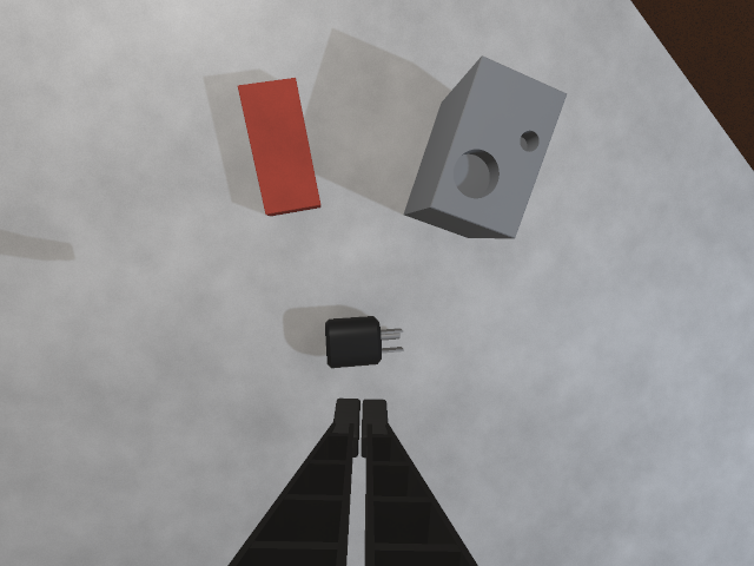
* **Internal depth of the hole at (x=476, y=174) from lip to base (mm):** 12
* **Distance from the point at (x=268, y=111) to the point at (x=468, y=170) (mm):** 122
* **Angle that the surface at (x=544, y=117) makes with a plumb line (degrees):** 90
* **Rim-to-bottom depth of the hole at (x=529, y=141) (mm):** 12
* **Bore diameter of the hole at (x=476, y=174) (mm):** 25
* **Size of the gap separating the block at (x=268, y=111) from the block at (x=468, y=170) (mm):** 56
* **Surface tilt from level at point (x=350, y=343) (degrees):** 2
